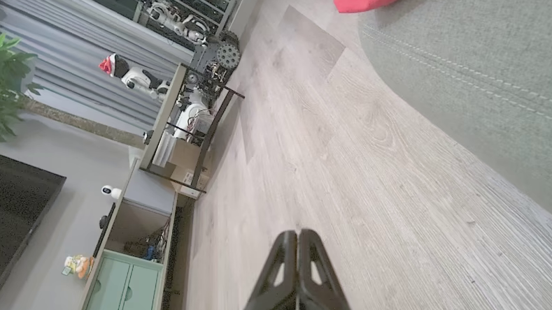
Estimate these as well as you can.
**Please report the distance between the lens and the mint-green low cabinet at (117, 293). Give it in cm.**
169.7 centimetres

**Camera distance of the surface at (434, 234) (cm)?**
61.7 centimetres

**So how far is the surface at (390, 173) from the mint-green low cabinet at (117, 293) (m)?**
1.514 metres

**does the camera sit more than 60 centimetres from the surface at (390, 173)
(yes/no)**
yes

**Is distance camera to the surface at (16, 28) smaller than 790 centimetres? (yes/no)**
yes

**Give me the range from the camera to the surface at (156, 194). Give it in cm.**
244.9 centimetres

